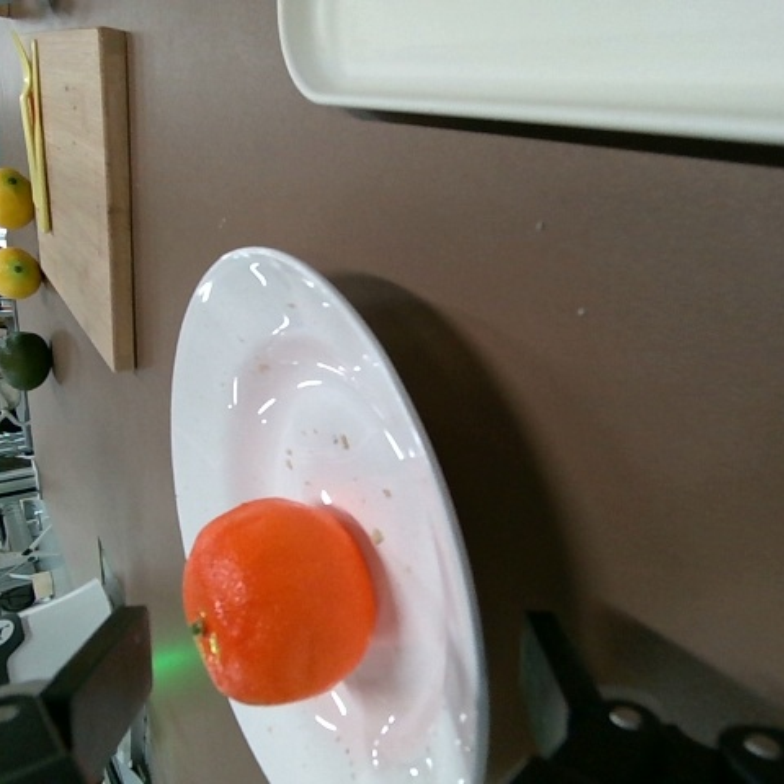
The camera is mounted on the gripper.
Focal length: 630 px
The lateral and vertical move bringing the gripper in line with the plate seen at (293, 409) is 2 cm to the left and 4 cm up.
Between the orange seen at (278, 595) and the cutting board seen at (87, 249), my fingertips are closest to the orange.
